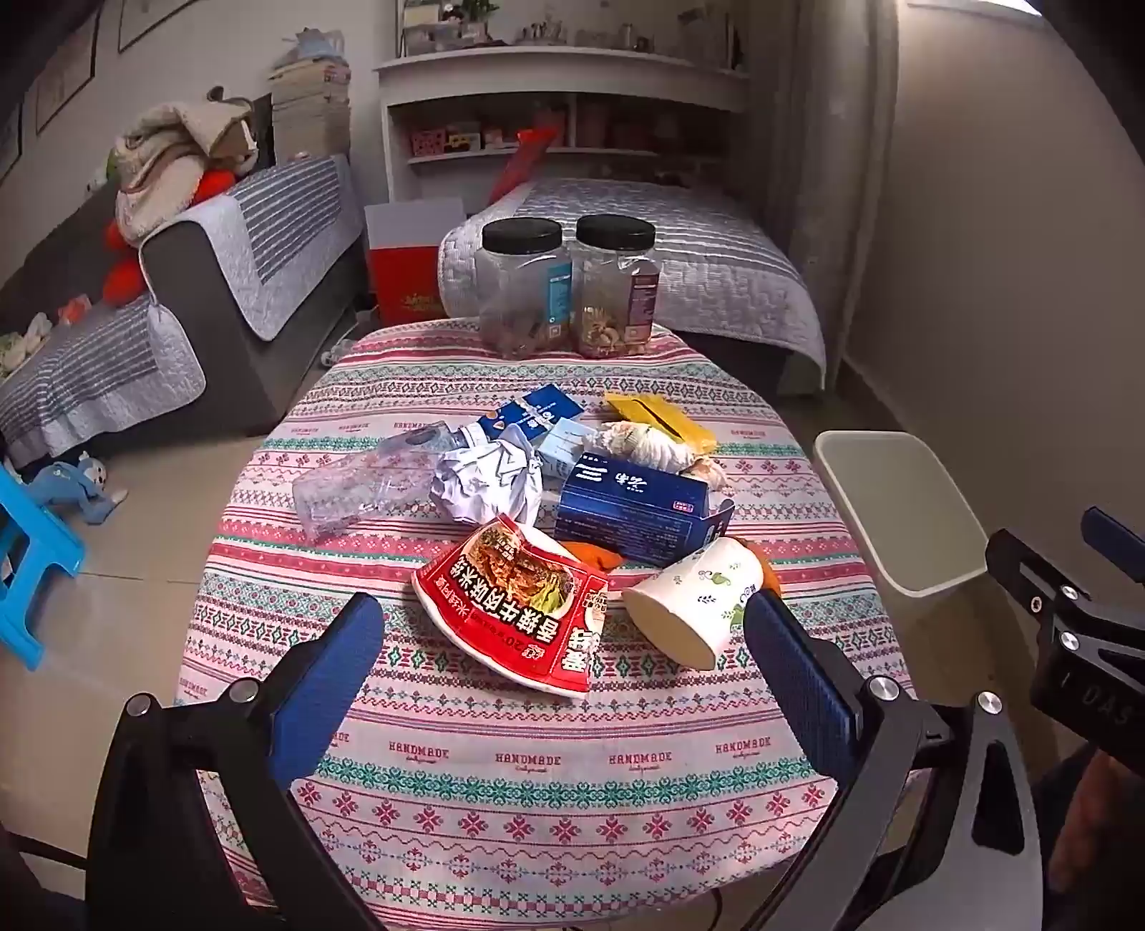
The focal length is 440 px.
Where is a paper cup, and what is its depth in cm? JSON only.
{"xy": [685, 609], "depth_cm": 25.4}
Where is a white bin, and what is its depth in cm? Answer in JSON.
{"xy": [920, 538], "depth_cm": 45.3}
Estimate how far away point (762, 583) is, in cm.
30.1
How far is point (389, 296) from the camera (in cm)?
91.2
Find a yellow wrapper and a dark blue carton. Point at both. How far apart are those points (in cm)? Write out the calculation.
Yellow wrapper: pixel (642, 409), depth ≈ 42.8 cm
Dark blue carton: pixel (650, 515), depth ≈ 31.1 cm
Difference in the image plane ≈ 9.5 cm
Depth difference = 42.8 - 31.1 = 11.7 cm
Straight-line distance = √(difference in the image plane² + depth difference²) = √(9.5² + 11.7²) = 15.1 cm
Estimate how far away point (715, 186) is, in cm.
103.9
